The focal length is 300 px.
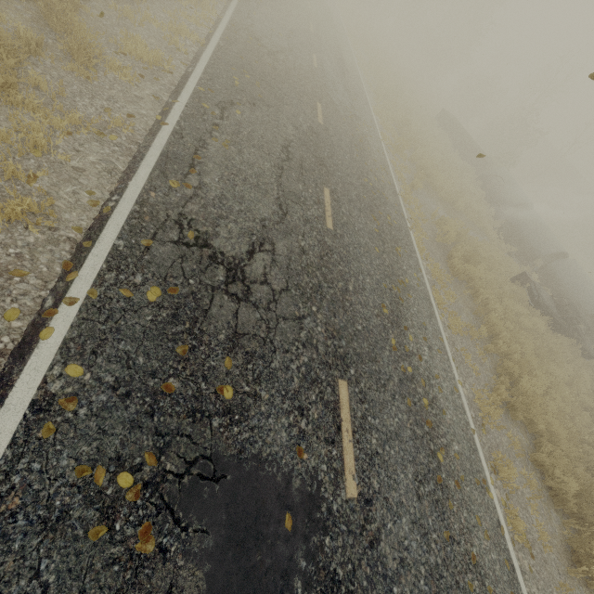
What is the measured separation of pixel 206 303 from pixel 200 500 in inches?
87.4

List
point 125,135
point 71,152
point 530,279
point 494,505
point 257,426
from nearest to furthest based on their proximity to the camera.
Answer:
point 257,426
point 71,152
point 125,135
point 494,505
point 530,279

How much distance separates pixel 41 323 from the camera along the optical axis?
2971 mm

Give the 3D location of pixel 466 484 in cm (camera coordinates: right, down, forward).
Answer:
(292, 324, 512)

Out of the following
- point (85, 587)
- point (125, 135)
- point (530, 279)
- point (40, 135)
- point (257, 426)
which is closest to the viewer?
point (85, 587)

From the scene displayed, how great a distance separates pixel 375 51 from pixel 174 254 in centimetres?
2802

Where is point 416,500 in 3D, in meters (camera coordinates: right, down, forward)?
(1.72, 2.94, 4.29)

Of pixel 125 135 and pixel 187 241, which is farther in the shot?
pixel 125 135

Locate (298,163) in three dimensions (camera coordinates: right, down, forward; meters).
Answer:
(0.03, -3.29, 7.35)

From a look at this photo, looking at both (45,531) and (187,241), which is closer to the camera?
(45,531)

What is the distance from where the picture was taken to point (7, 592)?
80.7 inches

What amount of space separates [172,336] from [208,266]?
3.99 ft

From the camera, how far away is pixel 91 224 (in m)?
3.84

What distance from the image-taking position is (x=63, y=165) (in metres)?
4.09

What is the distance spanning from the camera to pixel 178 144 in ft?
17.6

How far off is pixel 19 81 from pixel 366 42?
92.7ft

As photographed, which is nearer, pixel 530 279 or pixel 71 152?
pixel 71 152

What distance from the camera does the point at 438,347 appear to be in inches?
273

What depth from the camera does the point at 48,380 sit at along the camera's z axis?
2.74 meters

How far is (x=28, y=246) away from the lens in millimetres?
3338

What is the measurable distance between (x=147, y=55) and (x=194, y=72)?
101 cm

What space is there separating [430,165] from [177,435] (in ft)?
53.5
